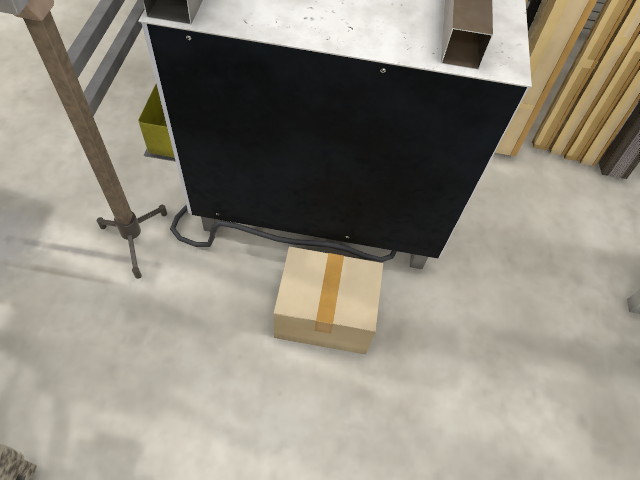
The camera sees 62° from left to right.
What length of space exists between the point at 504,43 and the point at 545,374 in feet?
3.03

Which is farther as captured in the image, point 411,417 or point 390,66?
point 411,417

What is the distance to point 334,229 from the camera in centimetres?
145.4

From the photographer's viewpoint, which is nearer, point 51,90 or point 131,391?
point 131,391

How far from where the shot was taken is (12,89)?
1901mm

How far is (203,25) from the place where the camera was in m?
0.98

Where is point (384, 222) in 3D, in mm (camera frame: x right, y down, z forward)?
(169, -46, 1387)

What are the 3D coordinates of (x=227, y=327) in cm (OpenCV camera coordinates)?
(-25.9, 24.5, 148.1)

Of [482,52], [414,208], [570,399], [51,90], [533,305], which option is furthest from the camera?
[51,90]

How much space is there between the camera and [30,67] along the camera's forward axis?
6.448 feet

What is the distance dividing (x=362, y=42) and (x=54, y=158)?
4.031 feet

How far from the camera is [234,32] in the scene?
3.207 ft

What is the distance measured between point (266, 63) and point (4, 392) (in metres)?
1.06

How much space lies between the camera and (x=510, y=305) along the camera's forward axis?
1580 millimetres

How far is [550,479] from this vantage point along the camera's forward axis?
4.359ft

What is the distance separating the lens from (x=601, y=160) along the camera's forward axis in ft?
6.21

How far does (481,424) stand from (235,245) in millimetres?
861

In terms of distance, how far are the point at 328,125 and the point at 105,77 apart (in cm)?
53.7

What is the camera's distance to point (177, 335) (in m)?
1.46

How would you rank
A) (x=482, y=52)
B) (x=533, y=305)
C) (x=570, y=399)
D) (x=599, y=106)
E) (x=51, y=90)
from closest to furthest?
(x=482, y=52) → (x=570, y=399) → (x=533, y=305) → (x=599, y=106) → (x=51, y=90)

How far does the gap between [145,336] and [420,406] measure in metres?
0.77

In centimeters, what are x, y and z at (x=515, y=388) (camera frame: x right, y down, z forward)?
(53.5, 40.6, 144.6)
